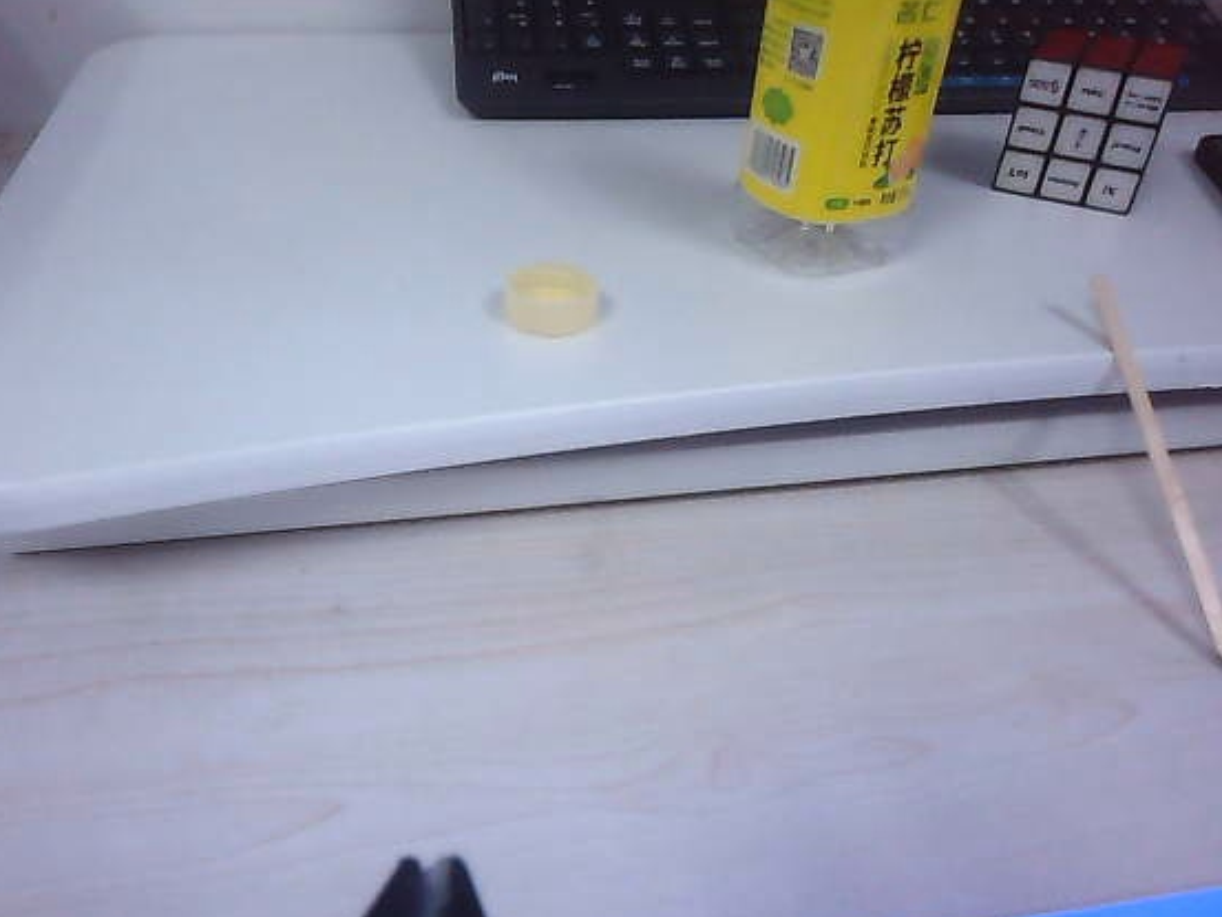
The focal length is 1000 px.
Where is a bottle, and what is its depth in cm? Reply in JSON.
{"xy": [845, 100], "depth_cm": 33.7}
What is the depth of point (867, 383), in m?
0.322
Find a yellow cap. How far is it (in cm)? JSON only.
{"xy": [555, 297], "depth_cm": 33.6}
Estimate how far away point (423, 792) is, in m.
0.258
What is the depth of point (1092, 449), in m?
0.370
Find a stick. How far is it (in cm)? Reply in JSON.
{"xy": [1163, 467], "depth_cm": 32.4}
